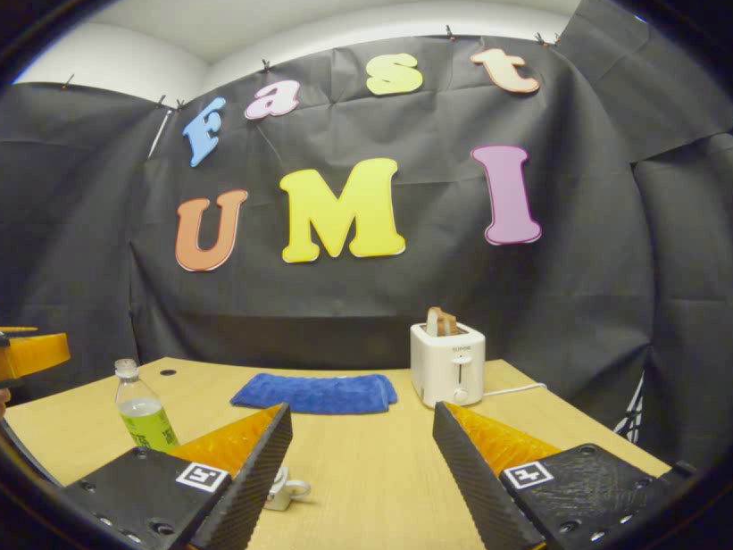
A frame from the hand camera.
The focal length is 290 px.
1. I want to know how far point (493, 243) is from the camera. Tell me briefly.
It's roughly 656 millimeters from the lens.
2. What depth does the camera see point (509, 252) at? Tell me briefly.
It's 651 millimeters away.
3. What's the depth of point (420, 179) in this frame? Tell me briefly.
730 millimeters or so.
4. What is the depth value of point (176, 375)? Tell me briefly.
671 millimeters from the camera.
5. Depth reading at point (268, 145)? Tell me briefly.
Depth: 857 millimeters.
